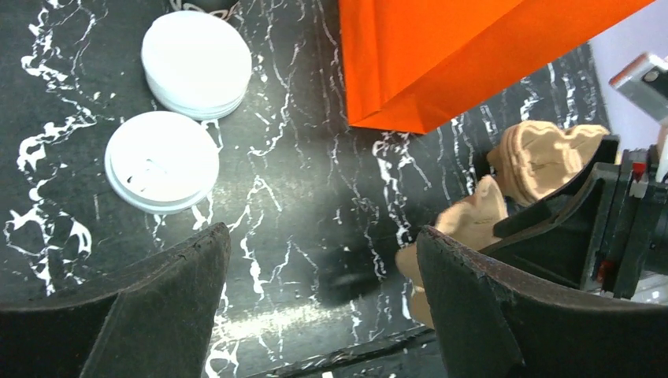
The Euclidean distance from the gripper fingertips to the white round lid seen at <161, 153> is 19.8 cm.
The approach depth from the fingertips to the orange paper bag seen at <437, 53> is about 17.2 cm.
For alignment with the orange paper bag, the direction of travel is right.
